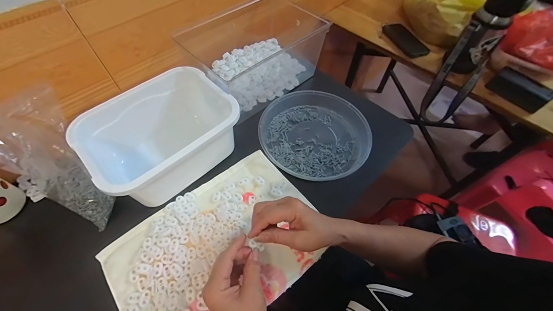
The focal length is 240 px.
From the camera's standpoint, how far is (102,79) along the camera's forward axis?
49.1cm

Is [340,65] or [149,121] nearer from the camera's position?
[149,121]

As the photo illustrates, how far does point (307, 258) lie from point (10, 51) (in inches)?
22.48

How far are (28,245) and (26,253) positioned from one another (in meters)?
0.014

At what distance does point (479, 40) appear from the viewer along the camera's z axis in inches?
25.19

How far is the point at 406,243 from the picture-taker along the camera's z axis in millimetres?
396

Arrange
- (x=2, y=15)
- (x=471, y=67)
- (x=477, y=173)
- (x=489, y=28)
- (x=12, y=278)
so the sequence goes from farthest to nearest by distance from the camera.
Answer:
(x=477, y=173) → (x=471, y=67) → (x=489, y=28) → (x=12, y=278) → (x=2, y=15)

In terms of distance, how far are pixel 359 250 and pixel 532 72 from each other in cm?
70.3

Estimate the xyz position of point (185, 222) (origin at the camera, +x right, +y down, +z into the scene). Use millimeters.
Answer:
(-160, 118, 431)

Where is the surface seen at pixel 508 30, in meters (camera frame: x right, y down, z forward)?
(0.610, -0.329, 0.641)

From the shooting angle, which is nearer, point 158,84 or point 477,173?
point 158,84

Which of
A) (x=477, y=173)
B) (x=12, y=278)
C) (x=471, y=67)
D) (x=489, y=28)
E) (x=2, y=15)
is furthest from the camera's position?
(x=477, y=173)

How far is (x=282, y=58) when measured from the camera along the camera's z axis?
0.678 m

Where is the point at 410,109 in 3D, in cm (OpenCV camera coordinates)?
(83.1, -28.4, 150.6)

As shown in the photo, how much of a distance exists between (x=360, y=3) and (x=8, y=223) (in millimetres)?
1242

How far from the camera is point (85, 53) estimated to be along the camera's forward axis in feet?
1.459

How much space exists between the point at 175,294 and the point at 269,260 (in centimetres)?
14.8

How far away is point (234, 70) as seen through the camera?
2.036 ft

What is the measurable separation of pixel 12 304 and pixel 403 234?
2.079 ft

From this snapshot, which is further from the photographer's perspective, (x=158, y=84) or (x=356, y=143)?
(x=356, y=143)

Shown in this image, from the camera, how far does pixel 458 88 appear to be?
712 mm

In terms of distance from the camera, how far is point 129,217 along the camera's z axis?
0.538 m

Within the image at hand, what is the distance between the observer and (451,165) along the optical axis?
1569mm
